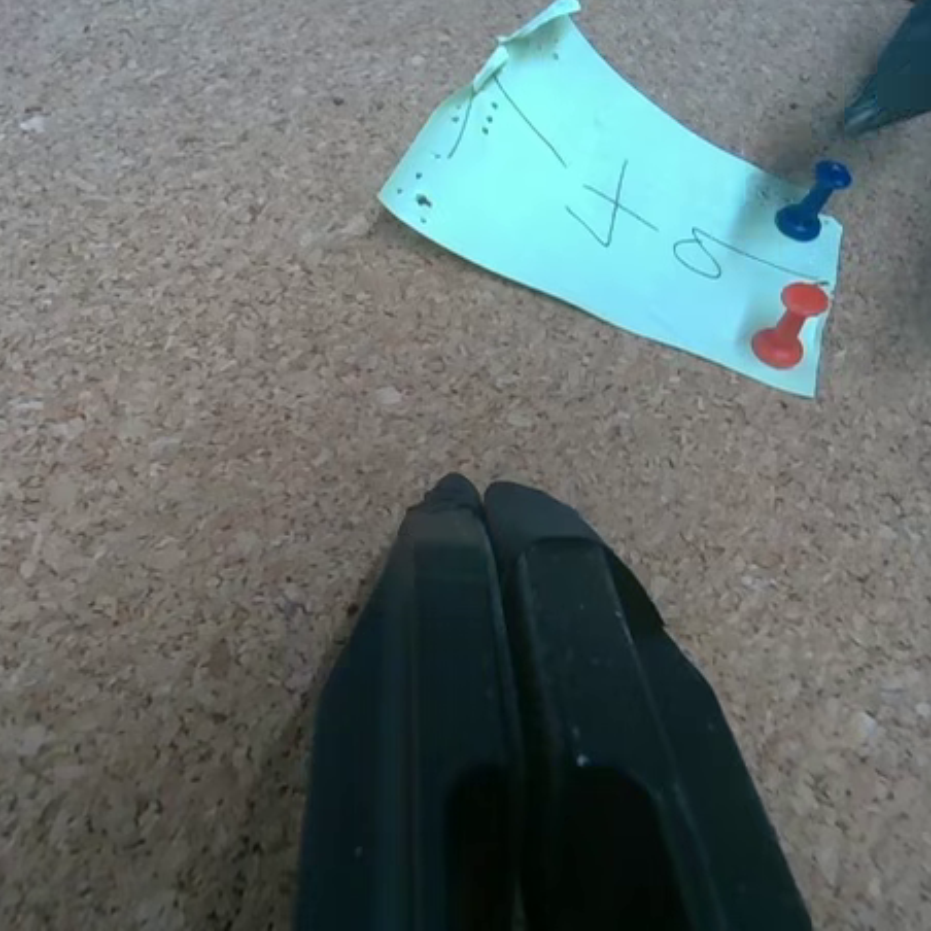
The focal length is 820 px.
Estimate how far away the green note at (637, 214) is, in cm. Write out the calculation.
Physical size: about 7.4 cm
Edges: (460, 90), (823, 344)
Size in the image = sqrt((823 - 460)^2 + (344 - 90)^2) = 443 px
Depth = focal length * physical size / size in the image = 820 * 7.4 / 443 = 13.7 cm
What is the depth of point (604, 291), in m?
0.133
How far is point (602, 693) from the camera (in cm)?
6.3
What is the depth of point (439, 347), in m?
0.124
